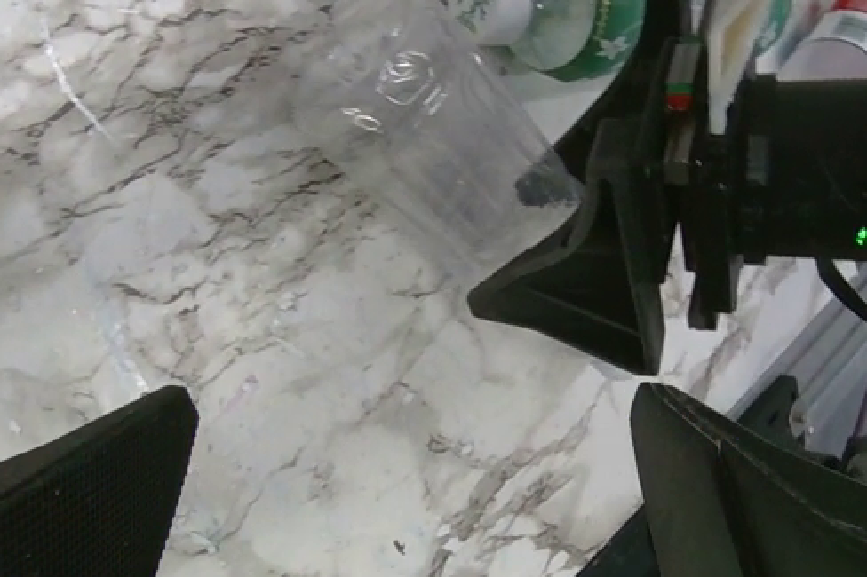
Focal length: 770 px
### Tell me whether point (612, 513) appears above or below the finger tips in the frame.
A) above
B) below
B

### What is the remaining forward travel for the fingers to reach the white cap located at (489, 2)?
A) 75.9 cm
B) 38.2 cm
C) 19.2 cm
C

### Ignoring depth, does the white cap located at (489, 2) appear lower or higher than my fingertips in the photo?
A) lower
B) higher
B

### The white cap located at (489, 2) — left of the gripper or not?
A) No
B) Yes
A

